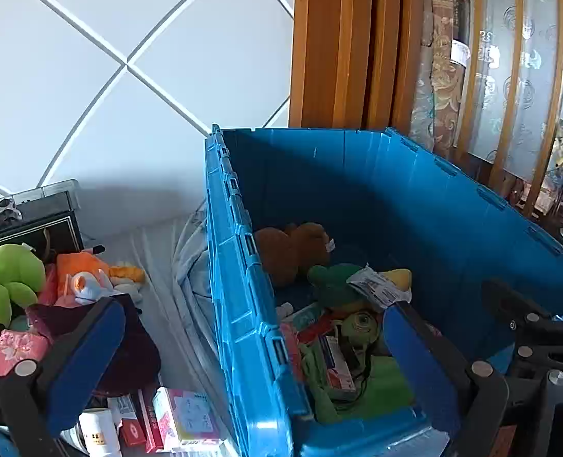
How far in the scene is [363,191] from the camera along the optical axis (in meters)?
0.742

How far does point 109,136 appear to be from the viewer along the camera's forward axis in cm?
64.1

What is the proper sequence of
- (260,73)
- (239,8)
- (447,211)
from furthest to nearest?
(260,73), (239,8), (447,211)

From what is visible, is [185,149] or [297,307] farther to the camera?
[185,149]

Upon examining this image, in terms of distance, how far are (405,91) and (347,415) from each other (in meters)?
1.095

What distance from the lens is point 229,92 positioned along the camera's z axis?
2.514 feet

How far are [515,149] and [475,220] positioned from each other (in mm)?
1343

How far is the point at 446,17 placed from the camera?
0.989 m

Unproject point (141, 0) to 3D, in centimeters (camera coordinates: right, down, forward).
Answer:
(-30.2, -50.9, 51.7)

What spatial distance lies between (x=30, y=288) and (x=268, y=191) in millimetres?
502

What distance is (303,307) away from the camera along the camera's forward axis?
0.593 m

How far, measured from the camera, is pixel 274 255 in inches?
23.88

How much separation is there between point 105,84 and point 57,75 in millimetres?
118

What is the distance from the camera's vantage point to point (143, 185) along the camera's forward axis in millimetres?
754

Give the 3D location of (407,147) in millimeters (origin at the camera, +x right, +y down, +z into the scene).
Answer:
(259, -160, 592)

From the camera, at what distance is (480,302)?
0.415m

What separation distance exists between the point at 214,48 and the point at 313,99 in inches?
12.25

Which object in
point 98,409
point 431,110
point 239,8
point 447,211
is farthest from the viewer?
point 431,110

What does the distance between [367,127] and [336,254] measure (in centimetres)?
53.8

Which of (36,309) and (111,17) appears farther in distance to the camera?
(111,17)

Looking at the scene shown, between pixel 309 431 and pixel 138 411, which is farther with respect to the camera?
pixel 138 411

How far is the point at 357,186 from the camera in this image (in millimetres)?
732

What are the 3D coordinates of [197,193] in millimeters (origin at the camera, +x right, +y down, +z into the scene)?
(-235, -98, 862)
